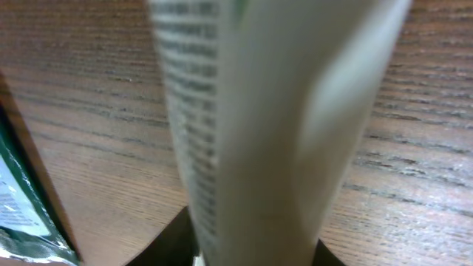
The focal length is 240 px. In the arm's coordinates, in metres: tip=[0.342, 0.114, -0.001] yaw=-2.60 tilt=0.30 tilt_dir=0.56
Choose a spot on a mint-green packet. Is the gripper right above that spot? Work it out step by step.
Mint-green packet: at (33, 243)
Spot straight below the gripper: (240, 204)
Error right in the image ~ -0.155 m
Error up in the image ~ -0.075 m
Image right, in the arm's axes = (cos(yaw), sin(yaw)) = (cos(-2.60), sin(-2.60)) = (-0.857, -0.516)
Image up, in the arm's axes = (-sin(yaw), cos(yaw)) = (0.516, -0.857)
Move = error right * image right + error up * image up = -0.155 * (-0.857, -0.516) + (-0.075) * (0.516, -0.857) = (0.094, 0.144) m
New position = tip + move = (0.342, 0.114) + (0.094, 0.144) = (0.436, 0.258) m
Distance to move = sqrt(0.094**2 + 0.144**2) = 0.172 m
Lined up (within 0.02 m)? 0.172 >= 0.02, so no
